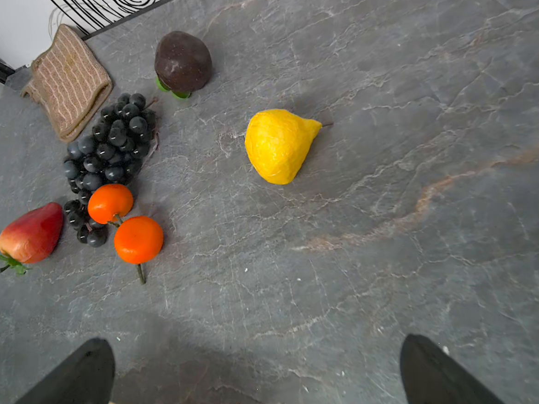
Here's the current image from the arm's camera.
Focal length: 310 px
Q: If this photo were printed on thin paper and held up to a light, would the big yellow fruit at [282, 134] look to the left or right of the red apple when seen from the front?
A: right
Q: Which side should I shove the red apple from, right or left, so it slides out of the frame across the closer side edge?
A: right
Q: If the arm drove the camera straight at either of the big yellow fruit at [282, 134] or the red apple at the same speed, which would leave less time to stop before impact?
A: the big yellow fruit
Q: If this photo were rotated 180 degrees, which would then sit nearer the bottom edge, the red apple or the big yellow fruit at [282, 134]?
A: the big yellow fruit
Q: If two balls were rolled at equal speed straight from the camera, one to the big yellow fruit at [282, 134] and one to the red apple, which object would be hit first, the big yellow fruit at [282, 134] or the red apple?
A: the big yellow fruit
